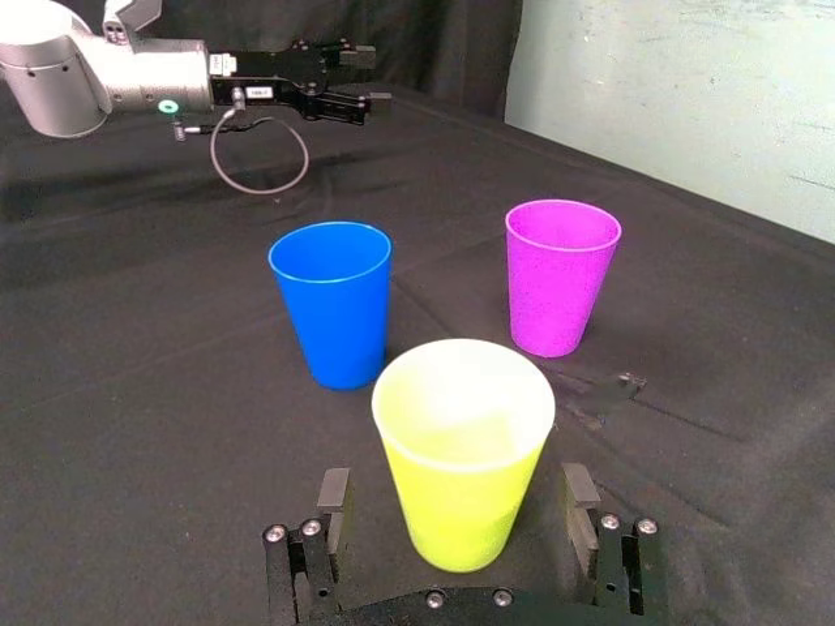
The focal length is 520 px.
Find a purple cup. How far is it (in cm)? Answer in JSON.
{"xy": [555, 305], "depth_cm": 28.8}
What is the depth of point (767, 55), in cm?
64.3
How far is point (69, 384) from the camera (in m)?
0.31
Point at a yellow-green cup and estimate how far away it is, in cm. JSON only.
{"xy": [462, 407], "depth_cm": 20.9}
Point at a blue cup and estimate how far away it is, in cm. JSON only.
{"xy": [332, 266], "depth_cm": 30.4}
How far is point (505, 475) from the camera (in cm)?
15.5
